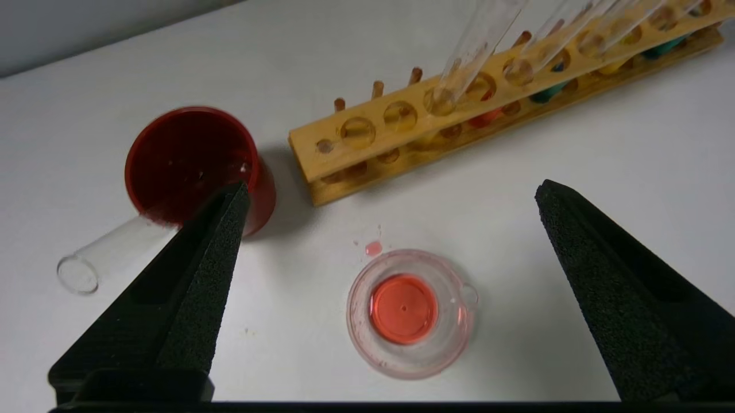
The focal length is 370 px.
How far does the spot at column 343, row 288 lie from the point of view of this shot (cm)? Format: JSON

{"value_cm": 31}

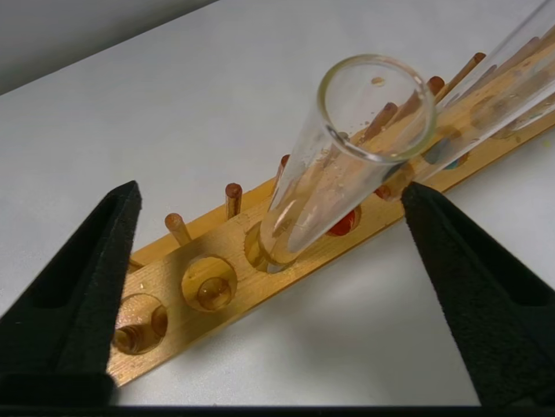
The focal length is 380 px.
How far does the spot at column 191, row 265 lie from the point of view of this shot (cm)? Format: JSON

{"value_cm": 14}

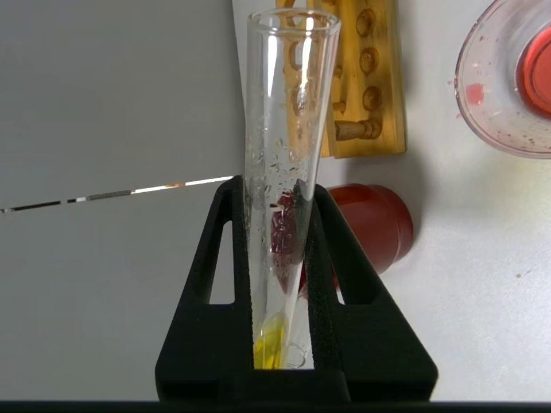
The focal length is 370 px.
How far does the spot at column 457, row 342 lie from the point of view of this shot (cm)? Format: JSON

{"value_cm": 30}

